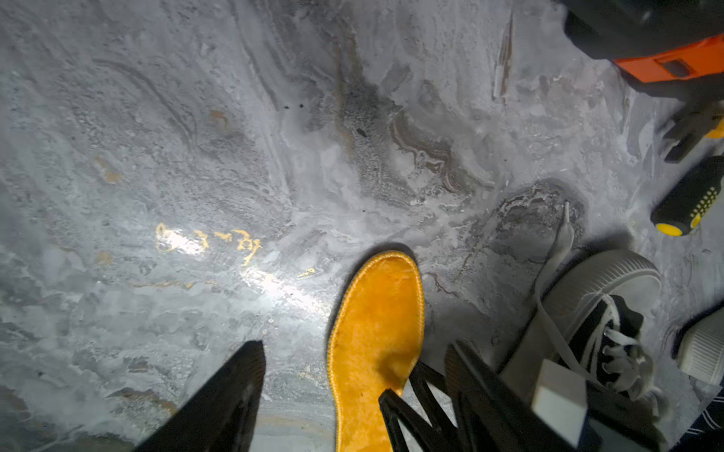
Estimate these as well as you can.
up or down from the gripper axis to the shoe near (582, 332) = down
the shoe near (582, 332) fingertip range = 25.6 cm
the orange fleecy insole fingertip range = 12.2 cm
